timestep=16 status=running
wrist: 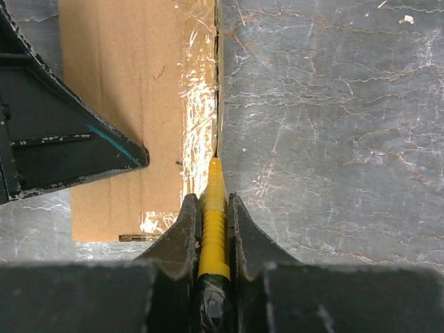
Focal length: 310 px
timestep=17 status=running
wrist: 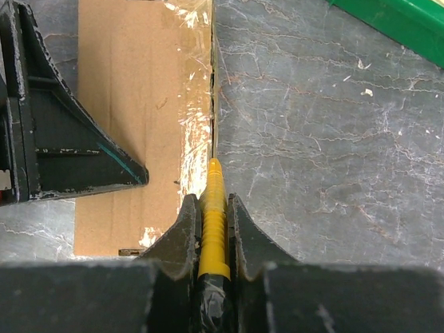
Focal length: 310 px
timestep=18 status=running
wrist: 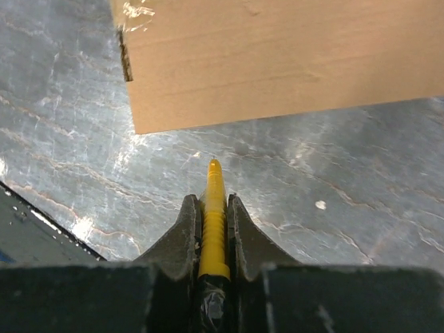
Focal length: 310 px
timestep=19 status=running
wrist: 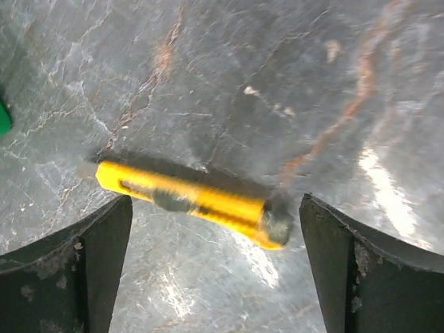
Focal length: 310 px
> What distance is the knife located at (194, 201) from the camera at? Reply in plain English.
From where the picture was taken, the knife located at (194, 201) is about 18.4 centimetres away.
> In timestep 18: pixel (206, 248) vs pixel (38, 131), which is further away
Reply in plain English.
Between pixel (206, 248) and pixel (38, 131), the object deeper in the scene is pixel (38, 131).
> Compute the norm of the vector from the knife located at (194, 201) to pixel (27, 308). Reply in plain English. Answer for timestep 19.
The real-world distance between the knife located at (194, 201) and pixel (27, 308) is approximately 11.8 centimetres.
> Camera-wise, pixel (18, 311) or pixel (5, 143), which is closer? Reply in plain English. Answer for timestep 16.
Looking at pixel (18, 311) and pixel (5, 143), what sits nearer the lens is pixel (18, 311).
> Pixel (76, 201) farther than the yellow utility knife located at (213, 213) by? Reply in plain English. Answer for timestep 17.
The depth of pixel (76, 201) exceeds that of the yellow utility knife located at (213, 213) by 8.8 centimetres.
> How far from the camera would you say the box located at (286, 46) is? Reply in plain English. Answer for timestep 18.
Along the camera's viewing axis, the box located at (286, 46) is 16.0 centimetres out.
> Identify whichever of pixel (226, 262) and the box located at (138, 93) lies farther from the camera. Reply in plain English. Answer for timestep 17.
Between pixel (226, 262) and the box located at (138, 93), the more distant from the lens is the box located at (138, 93).
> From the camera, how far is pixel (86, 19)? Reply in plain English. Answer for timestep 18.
The picture puts pixel (86, 19) at a depth of 22.2 centimetres.
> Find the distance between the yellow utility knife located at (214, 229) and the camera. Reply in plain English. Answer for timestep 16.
In camera coordinates, the yellow utility knife located at (214, 229) has a depth of 10.9 centimetres.
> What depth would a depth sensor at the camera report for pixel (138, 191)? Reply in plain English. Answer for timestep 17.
Pixel (138, 191) has a depth from the camera of 21.4 centimetres.
